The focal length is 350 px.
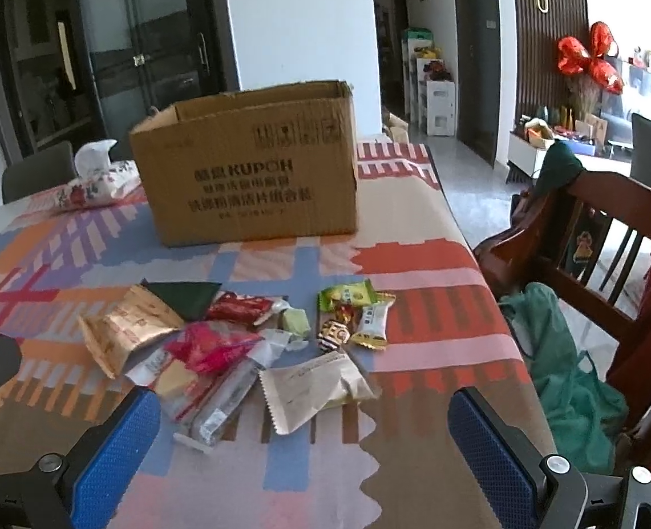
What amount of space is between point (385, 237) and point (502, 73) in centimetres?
253.5

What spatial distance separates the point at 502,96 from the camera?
7.131ft

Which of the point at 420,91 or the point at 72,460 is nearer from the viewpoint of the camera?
the point at 72,460

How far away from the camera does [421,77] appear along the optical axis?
3311mm

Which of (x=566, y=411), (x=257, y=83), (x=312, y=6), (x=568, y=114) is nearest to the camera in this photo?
(x=566, y=411)

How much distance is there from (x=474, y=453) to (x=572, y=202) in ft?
1.619

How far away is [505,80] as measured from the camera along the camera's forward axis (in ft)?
6.778

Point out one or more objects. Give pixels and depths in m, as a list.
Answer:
- floral tissue pack [94,184]: 0.520 m
- gold bag [128,327]: 0.239 m
- beige packet [316,396]: 0.192 m
- open cardboard box [248,169]: 0.330 m
- patterned tablecloth [299,484]: 0.165 m

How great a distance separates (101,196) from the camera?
520 mm

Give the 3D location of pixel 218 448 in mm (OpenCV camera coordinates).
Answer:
(-63, 111, 184)

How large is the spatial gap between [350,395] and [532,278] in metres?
0.446

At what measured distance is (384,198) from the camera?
1.467 feet

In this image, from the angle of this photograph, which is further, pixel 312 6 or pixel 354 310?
pixel 312 6

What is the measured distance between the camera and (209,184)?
33.8 cm

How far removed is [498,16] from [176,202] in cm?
284.6

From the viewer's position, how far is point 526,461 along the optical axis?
0.209 ft

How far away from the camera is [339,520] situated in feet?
0.482

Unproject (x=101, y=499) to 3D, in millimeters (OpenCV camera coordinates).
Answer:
(-52, 55, 56)
